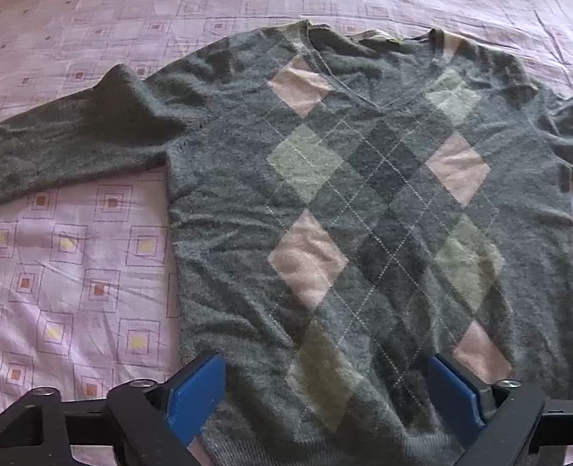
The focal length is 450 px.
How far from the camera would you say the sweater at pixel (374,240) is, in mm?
401
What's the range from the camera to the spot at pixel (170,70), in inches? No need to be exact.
19
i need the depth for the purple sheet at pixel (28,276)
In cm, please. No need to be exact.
39
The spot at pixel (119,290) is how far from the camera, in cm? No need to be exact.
38
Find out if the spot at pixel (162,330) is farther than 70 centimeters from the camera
No.
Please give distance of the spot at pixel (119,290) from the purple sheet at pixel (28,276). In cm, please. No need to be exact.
10
